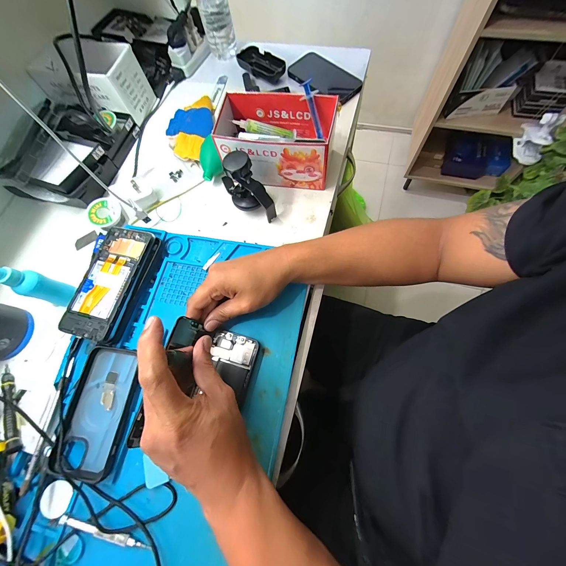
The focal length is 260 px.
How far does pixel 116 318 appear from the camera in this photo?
0.350 meters

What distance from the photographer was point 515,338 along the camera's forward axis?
0.204 meters

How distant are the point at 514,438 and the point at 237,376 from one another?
0.272 m

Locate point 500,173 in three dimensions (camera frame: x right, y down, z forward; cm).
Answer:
(92.9, -47.0, 109.2)

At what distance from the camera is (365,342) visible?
51.9cm

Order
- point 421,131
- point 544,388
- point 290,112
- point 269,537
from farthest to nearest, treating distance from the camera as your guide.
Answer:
point 421,131
point 290,112
point 269,537
point 544,388

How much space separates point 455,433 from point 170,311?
1.204 ft

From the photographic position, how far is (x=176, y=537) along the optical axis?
11.42 inches

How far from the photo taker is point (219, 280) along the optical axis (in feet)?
0.989

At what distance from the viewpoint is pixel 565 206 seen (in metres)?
0.213

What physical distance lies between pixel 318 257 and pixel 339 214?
0.571 metres

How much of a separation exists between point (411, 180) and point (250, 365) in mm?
1230

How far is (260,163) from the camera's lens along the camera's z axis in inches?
15.66

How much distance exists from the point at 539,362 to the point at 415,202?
4.185ft

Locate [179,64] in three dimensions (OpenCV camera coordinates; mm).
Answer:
(-227, -478, 558)

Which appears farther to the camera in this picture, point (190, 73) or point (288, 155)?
point (190, 73)

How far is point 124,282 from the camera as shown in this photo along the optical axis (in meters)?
0.362

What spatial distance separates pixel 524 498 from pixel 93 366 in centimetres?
45.6

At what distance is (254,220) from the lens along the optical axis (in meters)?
0.424

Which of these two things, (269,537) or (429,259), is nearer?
(269,537)

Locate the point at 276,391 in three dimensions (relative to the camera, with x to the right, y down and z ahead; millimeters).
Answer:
(-8, 141, 331)

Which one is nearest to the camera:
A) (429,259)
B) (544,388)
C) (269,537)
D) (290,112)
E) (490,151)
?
(544,388)

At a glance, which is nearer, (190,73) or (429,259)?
(429,259)
